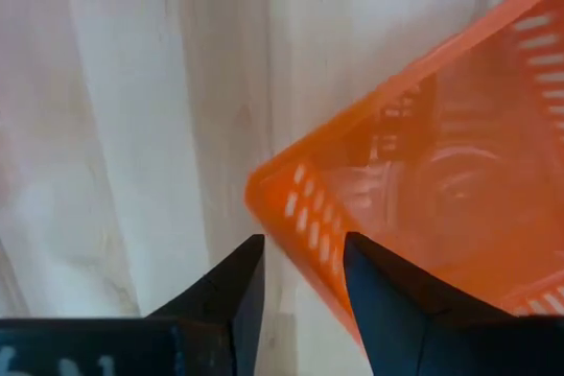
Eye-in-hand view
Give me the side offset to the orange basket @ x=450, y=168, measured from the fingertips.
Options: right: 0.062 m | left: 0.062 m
right: 0.062 m
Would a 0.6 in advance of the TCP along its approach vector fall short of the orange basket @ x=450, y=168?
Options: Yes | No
Yes
